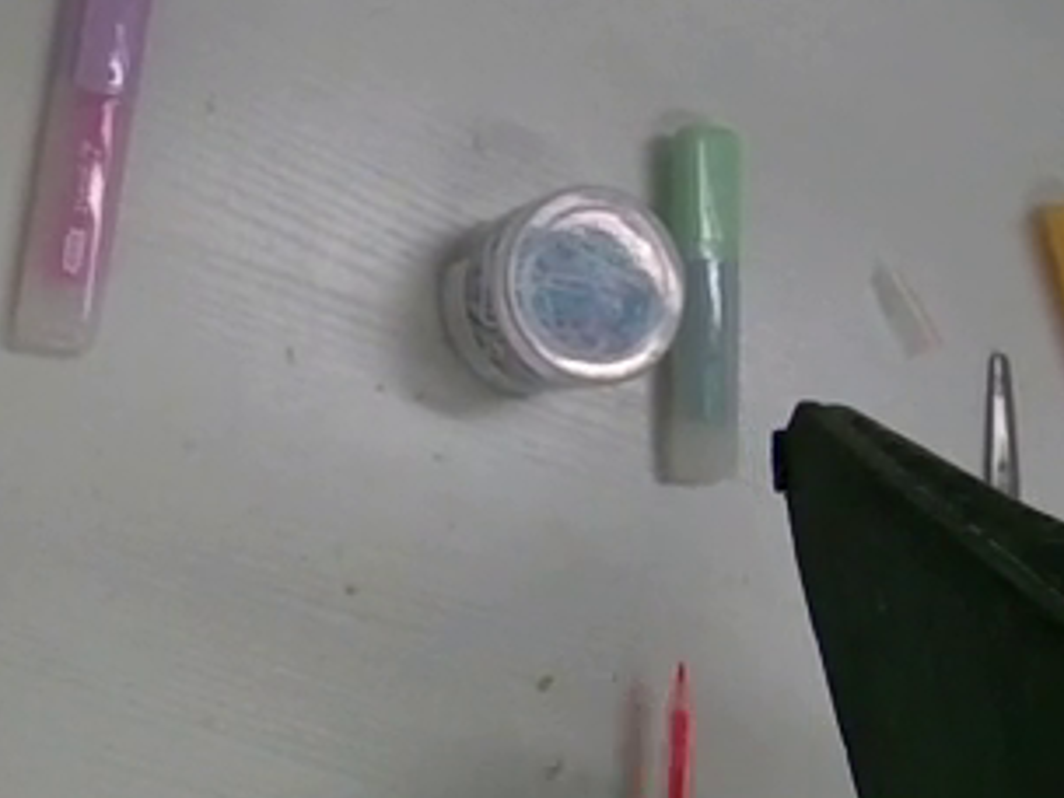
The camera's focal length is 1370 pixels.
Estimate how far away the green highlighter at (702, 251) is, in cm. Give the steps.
Actual span ≈ 12.0 cm
Edges: (699, 484), (704, 124)
Apparent span = sqrt((704 - 699)^2 + (484 - 124)^2) = 360 px
Distance = focal length * actual span / apparent span = 1370 * 12.0 / 360 = 45.7 cm
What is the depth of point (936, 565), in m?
0.107
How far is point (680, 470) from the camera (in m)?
0.454
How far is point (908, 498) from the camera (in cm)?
11.4
